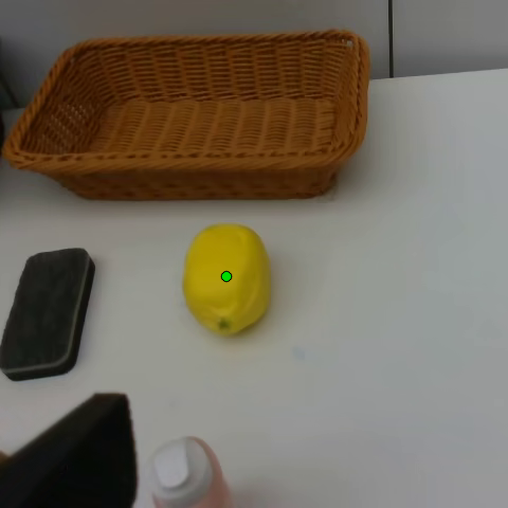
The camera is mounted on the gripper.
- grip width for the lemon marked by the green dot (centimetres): 5.9
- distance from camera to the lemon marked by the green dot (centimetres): 42.3
